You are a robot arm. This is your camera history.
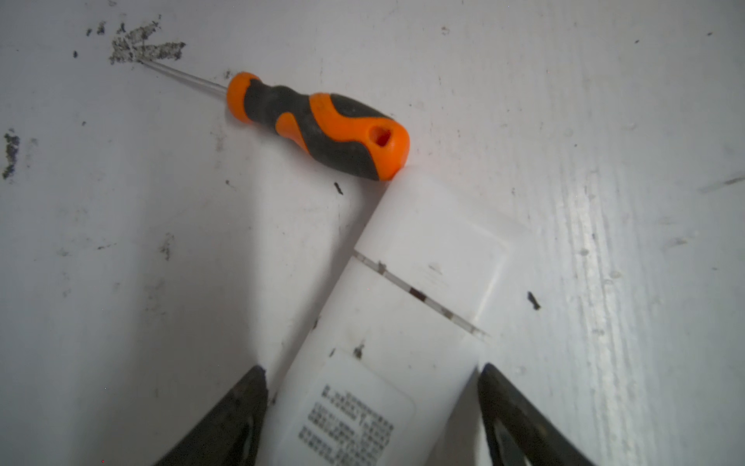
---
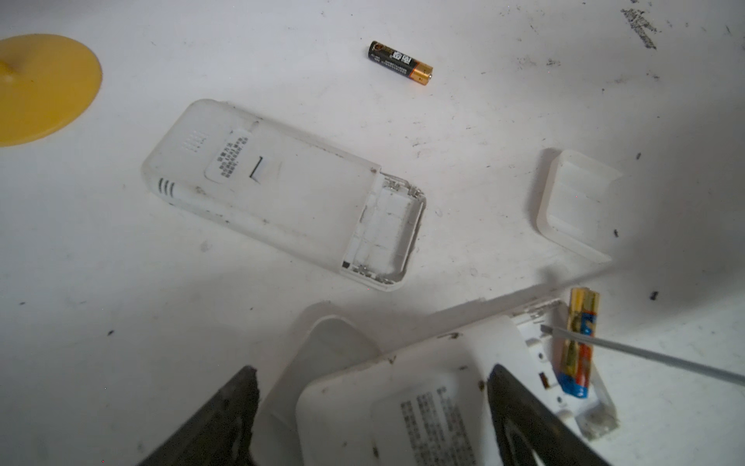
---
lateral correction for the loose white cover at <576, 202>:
right
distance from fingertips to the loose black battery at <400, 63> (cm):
16.7
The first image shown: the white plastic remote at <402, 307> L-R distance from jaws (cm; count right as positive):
1.1
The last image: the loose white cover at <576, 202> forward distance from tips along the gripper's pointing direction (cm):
7.8
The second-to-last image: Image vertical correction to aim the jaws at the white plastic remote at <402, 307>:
up
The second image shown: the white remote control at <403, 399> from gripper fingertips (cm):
1.7
